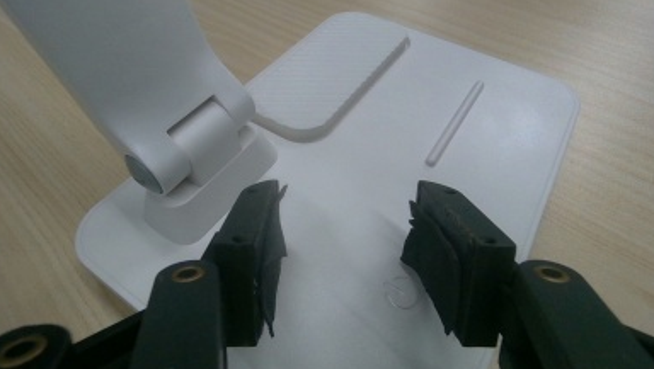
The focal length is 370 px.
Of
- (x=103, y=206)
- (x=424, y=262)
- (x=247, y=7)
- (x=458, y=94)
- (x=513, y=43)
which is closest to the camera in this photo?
(x=424, y=262)

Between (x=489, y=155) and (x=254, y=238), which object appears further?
(x=489, y=155)

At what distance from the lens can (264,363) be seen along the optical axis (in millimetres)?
91

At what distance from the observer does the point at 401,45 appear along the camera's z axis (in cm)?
16.9

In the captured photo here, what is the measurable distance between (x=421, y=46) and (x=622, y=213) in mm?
105

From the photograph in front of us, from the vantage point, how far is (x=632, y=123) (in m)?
0.167

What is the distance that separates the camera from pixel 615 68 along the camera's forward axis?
7.59 inches

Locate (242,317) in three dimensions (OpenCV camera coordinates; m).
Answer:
(-0.016, 0.025, 0.070)

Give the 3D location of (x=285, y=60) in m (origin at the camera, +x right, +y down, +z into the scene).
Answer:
(-0.018, -0.055, 0.162)

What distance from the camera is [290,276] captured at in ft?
0.345

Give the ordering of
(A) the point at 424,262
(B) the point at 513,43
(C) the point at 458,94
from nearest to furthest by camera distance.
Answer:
(A) the point at 424,262 < (C) the point at 458,94 < (B) the point at 513,43

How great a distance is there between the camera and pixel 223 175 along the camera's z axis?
113 millimetres

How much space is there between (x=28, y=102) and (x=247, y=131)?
13.9cm

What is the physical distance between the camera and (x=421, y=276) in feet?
0.329

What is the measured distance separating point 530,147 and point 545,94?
0.035m

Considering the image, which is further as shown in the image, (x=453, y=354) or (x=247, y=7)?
(x=247, y=7)

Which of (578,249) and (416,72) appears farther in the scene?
(416,72)

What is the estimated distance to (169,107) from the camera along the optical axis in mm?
96

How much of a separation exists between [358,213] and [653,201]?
11.3cm

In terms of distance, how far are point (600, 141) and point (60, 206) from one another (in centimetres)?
22.2

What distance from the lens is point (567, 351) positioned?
0.048 m

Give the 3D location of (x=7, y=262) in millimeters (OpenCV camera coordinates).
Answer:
(-111, 27, 124)

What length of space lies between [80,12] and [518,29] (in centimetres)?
22.1
